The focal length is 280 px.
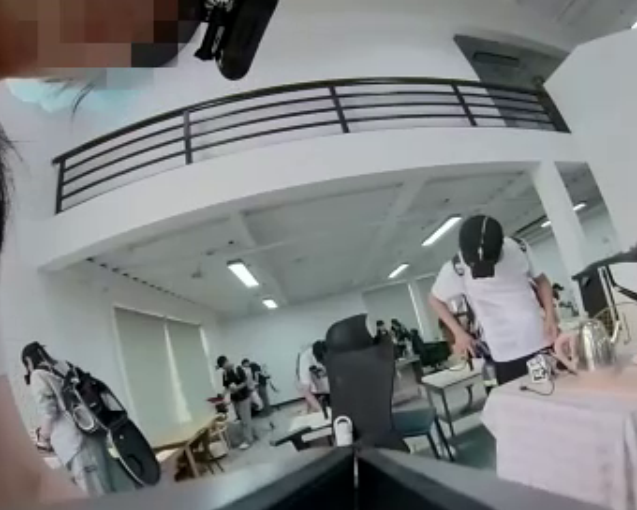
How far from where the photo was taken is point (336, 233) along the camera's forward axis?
398.1 centimetres

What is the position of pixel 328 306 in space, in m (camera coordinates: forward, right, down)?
(5.020, 0.173, 0.916)

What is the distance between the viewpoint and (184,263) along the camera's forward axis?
3.768 meters

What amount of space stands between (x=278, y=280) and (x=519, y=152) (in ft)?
13.142

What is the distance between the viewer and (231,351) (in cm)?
480.3

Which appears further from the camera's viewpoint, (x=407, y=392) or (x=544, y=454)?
(x=407, y=392)

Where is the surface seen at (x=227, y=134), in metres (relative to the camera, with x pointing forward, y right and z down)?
(2.810, -0.912, -1.213)

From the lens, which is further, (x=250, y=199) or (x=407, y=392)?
(x=407, y=392)

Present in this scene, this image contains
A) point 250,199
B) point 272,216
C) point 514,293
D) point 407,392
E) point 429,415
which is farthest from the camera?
point 407,392

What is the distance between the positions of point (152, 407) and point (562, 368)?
14.744ft

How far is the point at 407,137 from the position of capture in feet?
8.519

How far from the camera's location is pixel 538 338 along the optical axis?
98.5cm

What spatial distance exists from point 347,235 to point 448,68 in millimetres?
2657

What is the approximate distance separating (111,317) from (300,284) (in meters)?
2.940

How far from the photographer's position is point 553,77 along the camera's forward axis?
2.836 m

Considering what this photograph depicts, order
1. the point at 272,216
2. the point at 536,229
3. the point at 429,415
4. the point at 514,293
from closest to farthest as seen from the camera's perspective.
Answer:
the point at 514,293
the point at 429,415
the point at 272,216
the point at 536,229

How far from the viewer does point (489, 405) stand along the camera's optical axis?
0.913 metres

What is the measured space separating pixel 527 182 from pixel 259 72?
371.3 centimetres

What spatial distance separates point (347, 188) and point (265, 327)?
3129 millimetres

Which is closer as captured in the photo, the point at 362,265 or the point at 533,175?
the point at 533,175

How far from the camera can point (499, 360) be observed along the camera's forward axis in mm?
1071

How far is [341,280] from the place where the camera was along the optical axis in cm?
503.0

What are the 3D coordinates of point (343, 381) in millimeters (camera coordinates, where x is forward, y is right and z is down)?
(1416, 124, 678)
